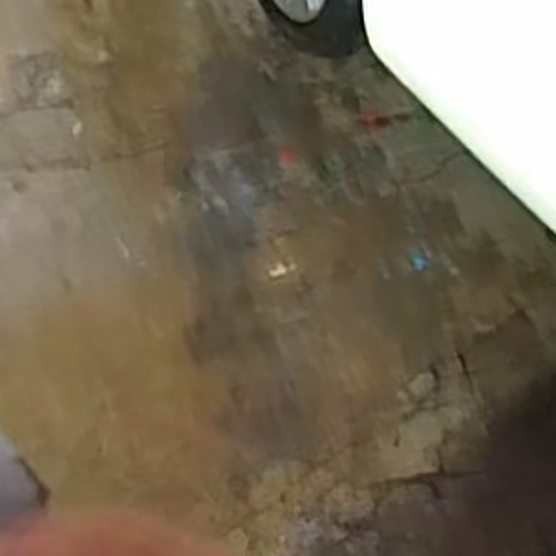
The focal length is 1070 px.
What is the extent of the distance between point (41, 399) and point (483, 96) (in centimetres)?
76.3

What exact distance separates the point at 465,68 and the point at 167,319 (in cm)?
60.6

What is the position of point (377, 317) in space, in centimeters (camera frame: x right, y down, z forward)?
(16.0, 6.3, 171.3)

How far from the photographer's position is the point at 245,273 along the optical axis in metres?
1.73

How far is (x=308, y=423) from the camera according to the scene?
163.5 cm

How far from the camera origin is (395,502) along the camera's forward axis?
5.250ft

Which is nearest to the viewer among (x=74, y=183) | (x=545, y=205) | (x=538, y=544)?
(x=545, y=205)

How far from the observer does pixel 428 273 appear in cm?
176.1

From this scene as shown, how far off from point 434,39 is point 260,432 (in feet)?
2.07

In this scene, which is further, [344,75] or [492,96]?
[344,75]

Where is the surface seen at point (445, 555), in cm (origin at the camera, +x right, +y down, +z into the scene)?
(24.9, 41.1, 157.9)

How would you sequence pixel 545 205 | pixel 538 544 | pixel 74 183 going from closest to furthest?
1. pixel 545 205
2. pixel 538 544
3. pixel 74 183

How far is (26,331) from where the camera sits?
1.65m

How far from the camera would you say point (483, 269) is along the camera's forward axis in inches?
69.21

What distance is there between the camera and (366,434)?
5.372ft

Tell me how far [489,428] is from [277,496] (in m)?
0.36

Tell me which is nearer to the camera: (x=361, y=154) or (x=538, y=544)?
(x=538, y=544)

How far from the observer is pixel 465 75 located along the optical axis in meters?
1.41

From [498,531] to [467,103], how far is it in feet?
2.12

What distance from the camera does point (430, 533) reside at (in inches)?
62.51

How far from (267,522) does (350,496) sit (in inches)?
5.15

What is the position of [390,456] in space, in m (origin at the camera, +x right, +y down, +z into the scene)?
(0.172, 0.272, 1.630)

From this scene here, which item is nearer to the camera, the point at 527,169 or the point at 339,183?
the point at 527,169
